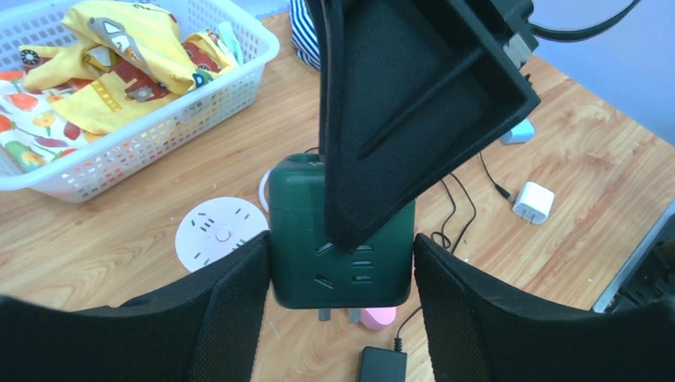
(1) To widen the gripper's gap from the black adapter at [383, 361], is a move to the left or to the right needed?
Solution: Left.
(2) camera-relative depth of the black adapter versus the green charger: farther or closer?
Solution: Farther.
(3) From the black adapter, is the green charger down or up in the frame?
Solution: Up.
